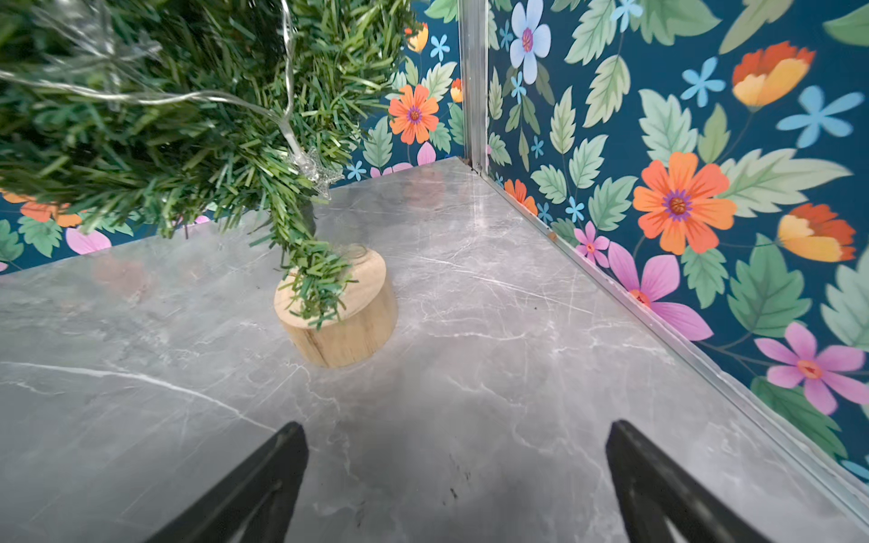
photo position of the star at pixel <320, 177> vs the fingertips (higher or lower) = higher
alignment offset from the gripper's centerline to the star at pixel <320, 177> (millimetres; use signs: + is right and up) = (-68, 55)
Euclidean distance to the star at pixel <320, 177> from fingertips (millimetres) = 131
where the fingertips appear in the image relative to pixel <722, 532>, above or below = above
